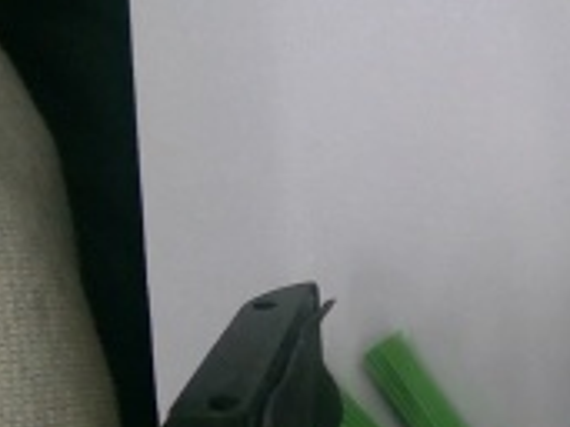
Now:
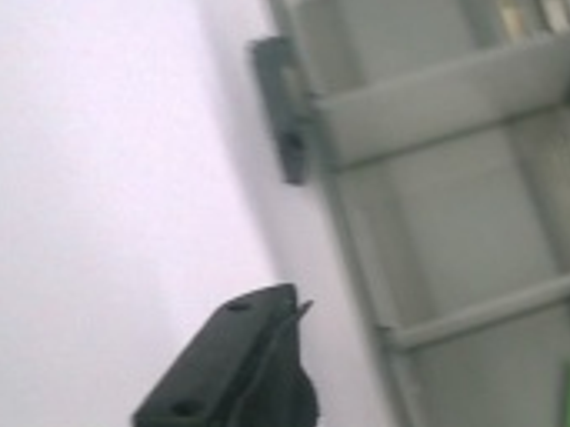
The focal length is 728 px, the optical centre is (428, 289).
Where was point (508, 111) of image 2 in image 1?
out of view
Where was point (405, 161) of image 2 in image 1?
out of view
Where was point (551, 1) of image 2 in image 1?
out of view
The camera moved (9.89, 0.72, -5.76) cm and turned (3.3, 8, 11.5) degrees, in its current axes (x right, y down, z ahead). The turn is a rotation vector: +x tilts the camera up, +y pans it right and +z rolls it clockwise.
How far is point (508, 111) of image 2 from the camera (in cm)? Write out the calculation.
In image 1: out of view, so can't triangulate
Depth ~ 17.8 cm
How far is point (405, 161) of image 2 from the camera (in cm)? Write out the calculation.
In image 1: out of view, so can't triangulate
Depth ~ 18.4 cm
